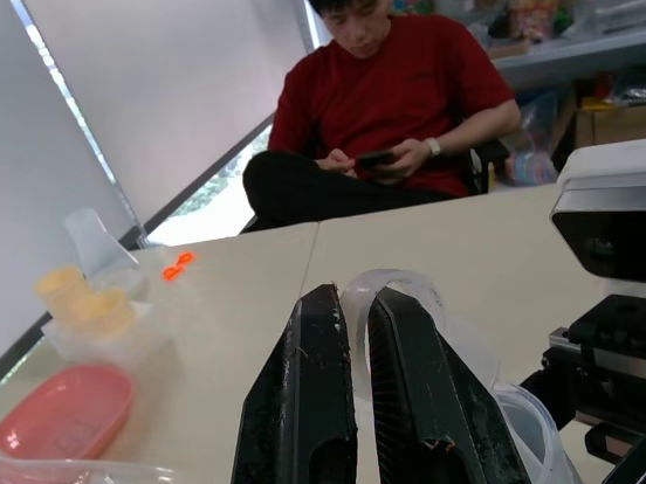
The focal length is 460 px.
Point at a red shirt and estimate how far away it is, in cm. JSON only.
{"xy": [430, 77], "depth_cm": 107.9}
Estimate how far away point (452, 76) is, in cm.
107.7
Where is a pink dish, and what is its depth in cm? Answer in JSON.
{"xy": [70, 419], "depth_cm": 46.1}
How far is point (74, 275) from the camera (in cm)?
53.8
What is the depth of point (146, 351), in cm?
51.8
